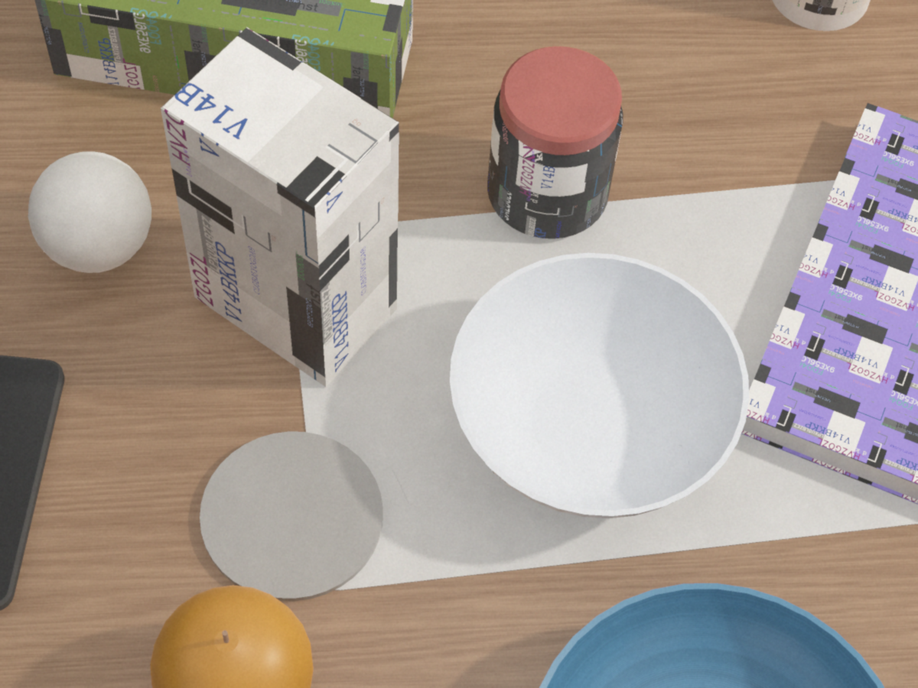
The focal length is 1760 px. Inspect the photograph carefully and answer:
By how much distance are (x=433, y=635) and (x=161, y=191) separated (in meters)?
0.313

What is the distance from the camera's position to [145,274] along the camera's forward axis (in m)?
0.991

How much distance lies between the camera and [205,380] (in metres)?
0.959

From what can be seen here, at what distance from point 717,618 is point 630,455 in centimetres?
10.9

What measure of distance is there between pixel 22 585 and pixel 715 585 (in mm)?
350

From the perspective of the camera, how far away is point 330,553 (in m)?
0.905

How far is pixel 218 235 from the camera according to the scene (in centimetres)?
90.0

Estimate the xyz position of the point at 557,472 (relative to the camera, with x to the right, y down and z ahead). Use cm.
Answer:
(5.2, 6.8, 93.2)

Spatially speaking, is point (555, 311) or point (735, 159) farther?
point (735, 159)

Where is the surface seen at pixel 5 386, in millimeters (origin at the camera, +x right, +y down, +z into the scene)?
(-243, 23, 943)

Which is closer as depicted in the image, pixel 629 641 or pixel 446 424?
pixel 629 641

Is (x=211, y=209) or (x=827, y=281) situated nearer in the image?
(x=211, y=209)

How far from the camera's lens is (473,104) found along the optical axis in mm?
1060

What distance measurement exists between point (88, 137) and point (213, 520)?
0.866ft

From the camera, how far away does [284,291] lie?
89.9cm

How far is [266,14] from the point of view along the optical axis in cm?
99.8

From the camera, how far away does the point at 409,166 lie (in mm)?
1035
